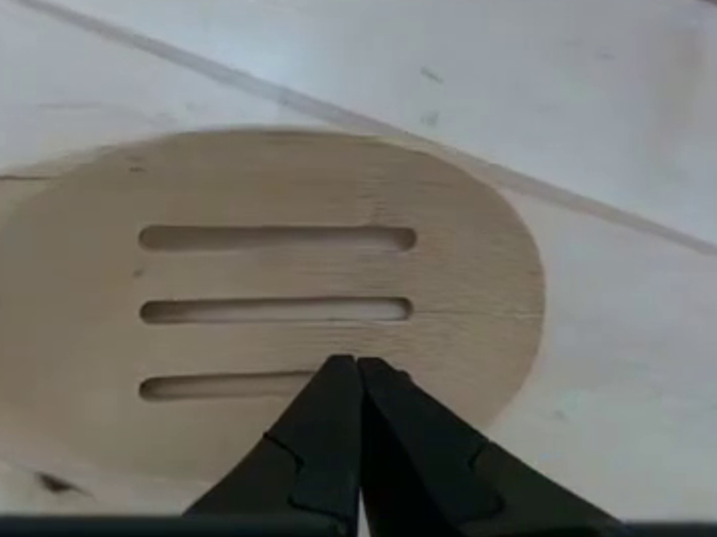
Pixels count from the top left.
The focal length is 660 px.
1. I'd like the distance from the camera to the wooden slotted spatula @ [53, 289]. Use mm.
102
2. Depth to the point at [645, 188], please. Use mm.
120
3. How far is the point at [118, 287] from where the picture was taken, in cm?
10.4
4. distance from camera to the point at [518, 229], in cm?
11.6
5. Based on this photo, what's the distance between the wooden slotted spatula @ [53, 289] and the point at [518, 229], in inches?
3.1
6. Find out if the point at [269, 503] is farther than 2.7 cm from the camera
Yes
